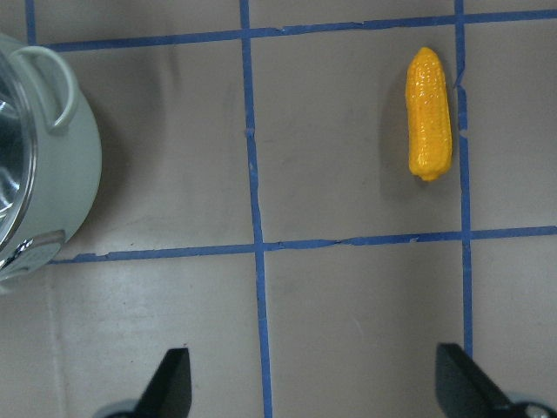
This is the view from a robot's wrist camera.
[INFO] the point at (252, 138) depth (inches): 17.8
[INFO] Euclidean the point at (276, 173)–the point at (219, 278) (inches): 5.4
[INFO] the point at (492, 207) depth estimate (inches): 17.9
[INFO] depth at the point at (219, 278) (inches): 18.4
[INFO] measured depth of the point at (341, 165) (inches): 17.9
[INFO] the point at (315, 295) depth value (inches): 18.3
